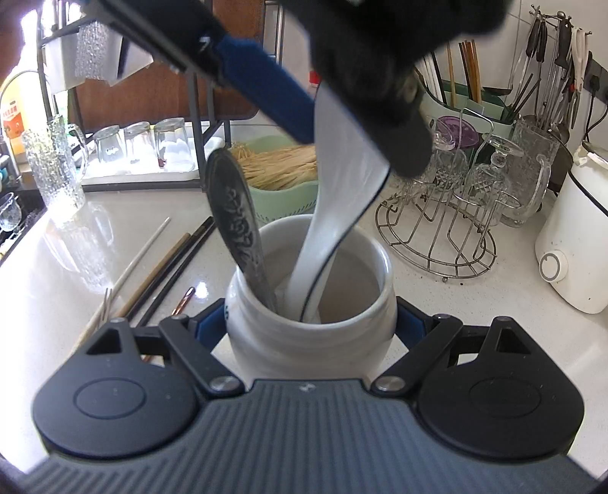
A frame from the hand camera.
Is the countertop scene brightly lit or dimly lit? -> Brightly lit.
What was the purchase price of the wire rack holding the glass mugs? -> The photo cannot show that.
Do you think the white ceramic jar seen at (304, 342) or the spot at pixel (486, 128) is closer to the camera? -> The white ceramic jar seen at (304, 342)
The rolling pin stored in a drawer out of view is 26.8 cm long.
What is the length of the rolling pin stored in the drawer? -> 26.8 cm.
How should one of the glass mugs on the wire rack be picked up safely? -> Grasp its handle firmly and lift gently.
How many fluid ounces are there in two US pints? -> 32 US fluid ounces.
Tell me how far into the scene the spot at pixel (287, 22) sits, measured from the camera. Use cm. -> 36.7 cm
